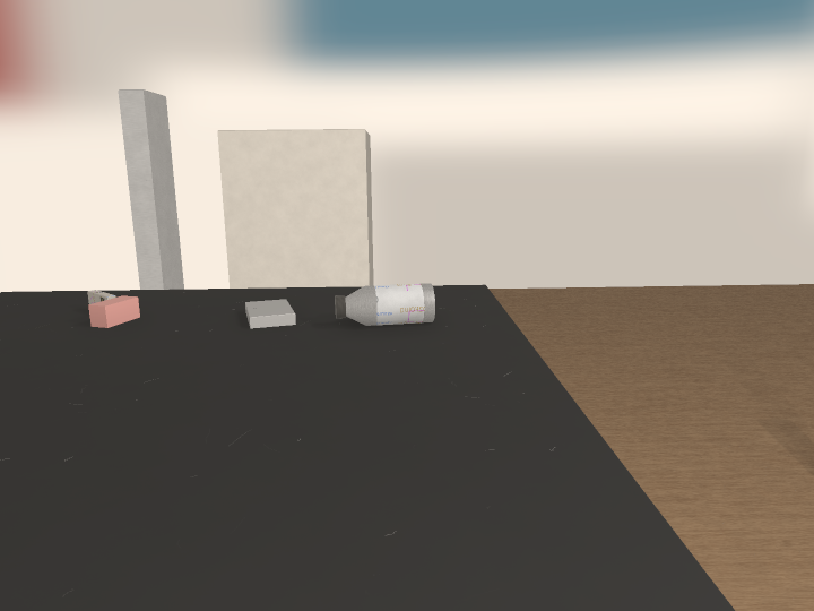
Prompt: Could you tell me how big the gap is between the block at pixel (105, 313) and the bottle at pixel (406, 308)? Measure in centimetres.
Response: 29 centimeters

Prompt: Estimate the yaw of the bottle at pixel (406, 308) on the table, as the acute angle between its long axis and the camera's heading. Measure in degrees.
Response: 81 degrees

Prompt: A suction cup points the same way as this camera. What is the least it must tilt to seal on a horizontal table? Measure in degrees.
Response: 77 degrees

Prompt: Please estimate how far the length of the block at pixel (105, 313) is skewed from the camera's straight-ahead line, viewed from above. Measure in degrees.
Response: 18 degrees

